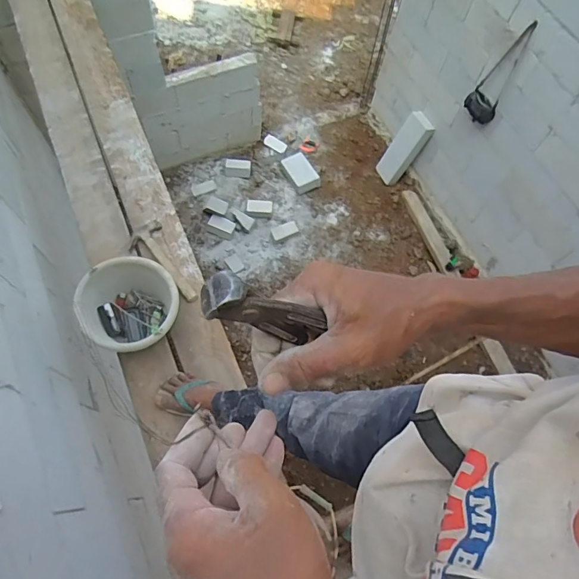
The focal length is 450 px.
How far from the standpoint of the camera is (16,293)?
49.86 inches

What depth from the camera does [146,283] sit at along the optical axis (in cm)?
131.4

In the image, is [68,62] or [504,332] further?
[68,62]

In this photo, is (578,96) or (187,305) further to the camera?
(578,96)

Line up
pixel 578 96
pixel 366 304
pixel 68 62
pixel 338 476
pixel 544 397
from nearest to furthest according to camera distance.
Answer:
pixel 366 304 → pixel 544 397 → pixel 338 476 → pixel 68 62 → pixel 578 96

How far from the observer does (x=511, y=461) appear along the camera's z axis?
11.90 inches

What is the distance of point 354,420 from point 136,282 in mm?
872

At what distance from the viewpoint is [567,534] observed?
0.245m

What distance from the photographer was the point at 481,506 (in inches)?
11.94

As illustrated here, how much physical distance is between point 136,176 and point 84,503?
1.043 meters

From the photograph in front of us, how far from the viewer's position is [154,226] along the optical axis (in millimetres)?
1475

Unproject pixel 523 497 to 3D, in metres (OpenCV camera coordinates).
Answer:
(0.146, 0.130, 0.283)

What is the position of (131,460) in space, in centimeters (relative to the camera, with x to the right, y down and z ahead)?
(-57.5, 62.3, 164.4)

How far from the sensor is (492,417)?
386 millimetres

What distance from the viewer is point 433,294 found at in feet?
1.044

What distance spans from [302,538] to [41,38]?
90.76 inches

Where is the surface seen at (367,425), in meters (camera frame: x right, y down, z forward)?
(0.109, 0.191, 0.637)

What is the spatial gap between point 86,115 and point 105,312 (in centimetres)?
90.9

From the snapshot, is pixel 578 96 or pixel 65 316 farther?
pixel 578 96

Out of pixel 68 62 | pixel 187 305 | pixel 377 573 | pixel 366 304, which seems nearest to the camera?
pixel 366 304

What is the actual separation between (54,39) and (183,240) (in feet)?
3.920

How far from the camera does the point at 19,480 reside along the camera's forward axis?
832mm

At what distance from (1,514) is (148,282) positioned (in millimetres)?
699
